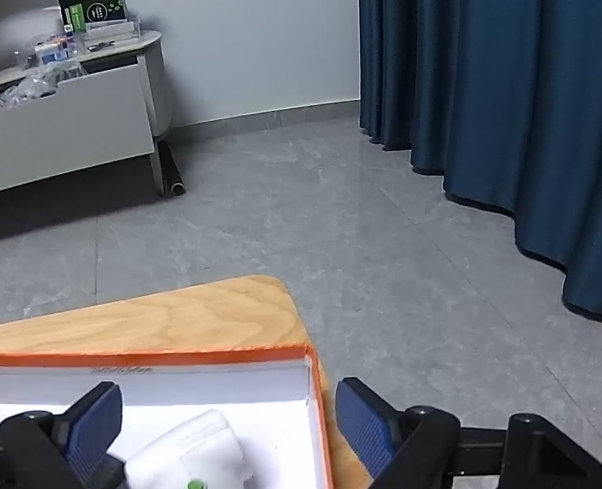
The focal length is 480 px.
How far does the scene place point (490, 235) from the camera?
41.95 inches

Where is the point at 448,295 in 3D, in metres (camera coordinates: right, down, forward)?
(0.285, 0.095, 0.896)

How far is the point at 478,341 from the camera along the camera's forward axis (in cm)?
78.8

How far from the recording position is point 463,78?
103.9 cm

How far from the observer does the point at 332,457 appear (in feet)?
0.786

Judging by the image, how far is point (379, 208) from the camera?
1176 millimetres

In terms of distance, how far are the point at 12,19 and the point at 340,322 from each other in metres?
1.231

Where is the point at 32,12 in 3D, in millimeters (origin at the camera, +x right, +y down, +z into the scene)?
(-748, -698, 1124)

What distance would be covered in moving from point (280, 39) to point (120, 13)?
1.666ft

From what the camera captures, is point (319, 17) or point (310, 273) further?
point (319, 17)

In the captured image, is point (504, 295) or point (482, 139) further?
point (482, 139)

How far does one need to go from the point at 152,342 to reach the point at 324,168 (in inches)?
43.27

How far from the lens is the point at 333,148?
4.836 feet

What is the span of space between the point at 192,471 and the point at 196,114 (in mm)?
1442

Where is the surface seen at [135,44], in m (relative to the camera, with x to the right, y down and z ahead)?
(-0.384, -0.494, 1.048)

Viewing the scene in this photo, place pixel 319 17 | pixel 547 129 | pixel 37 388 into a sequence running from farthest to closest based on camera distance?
pixel 319 17 > pixel 547 129 > pixel 37 388

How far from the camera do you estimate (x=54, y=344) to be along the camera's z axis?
30.6cm

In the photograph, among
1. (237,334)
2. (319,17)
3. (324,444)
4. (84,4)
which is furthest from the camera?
(319,17)

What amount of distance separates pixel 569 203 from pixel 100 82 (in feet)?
3.295

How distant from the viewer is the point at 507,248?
1020mm

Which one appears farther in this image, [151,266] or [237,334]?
[151,266]

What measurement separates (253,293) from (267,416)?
11.5cm

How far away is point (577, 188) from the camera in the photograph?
82.5cm
